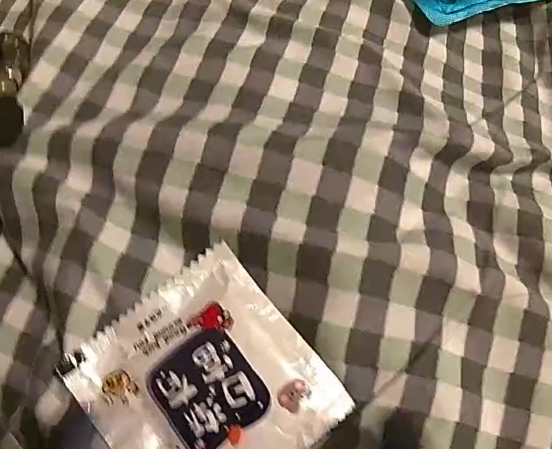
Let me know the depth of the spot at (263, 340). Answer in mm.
121 millimeters or so.
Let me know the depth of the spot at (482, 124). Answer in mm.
165 millimeters or so.
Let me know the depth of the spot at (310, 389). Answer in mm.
117 millimeters or so.
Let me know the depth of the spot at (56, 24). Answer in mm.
182 millimeters or so.
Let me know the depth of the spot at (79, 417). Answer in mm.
107 millimeters or so.
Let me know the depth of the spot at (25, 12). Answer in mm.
187 millimeters or so.
